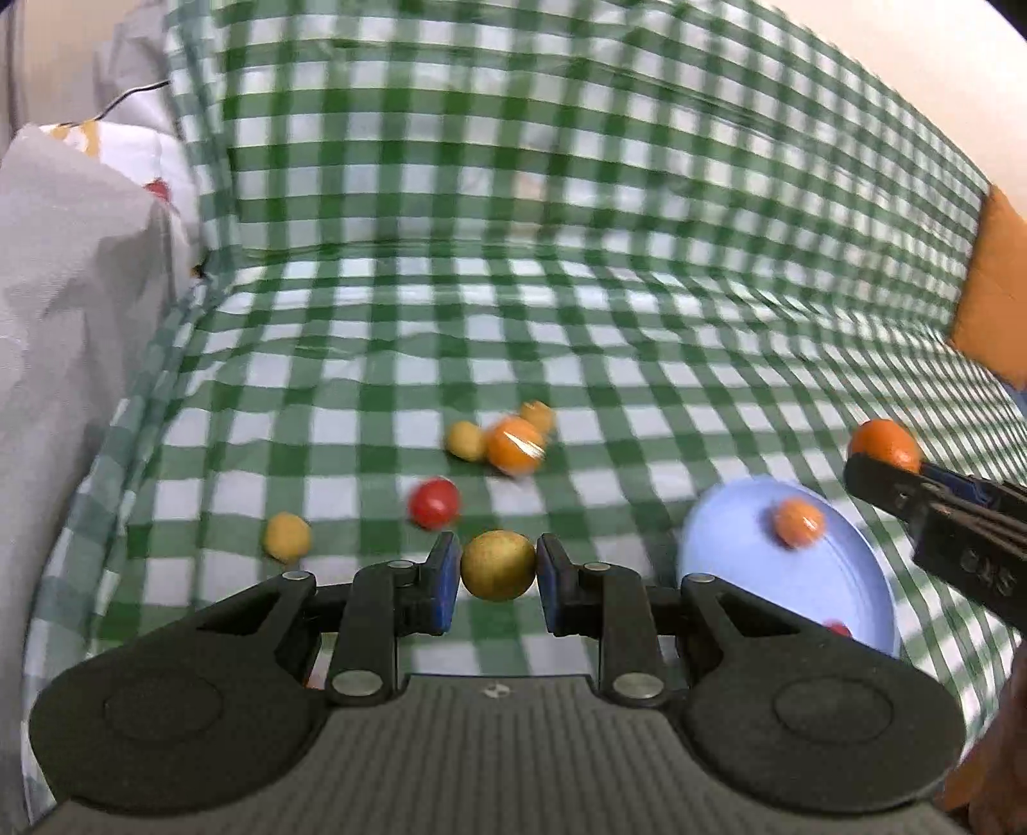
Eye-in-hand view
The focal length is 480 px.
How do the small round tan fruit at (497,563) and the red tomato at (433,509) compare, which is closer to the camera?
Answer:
the small round tan fruit
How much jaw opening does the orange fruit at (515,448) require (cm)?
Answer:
4.0 cm
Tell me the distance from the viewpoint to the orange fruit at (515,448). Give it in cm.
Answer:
31.7 cm
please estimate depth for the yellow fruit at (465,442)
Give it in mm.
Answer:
325 mm
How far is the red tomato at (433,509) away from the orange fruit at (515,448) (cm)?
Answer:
7.1 cm
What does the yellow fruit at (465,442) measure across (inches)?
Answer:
1.1 in
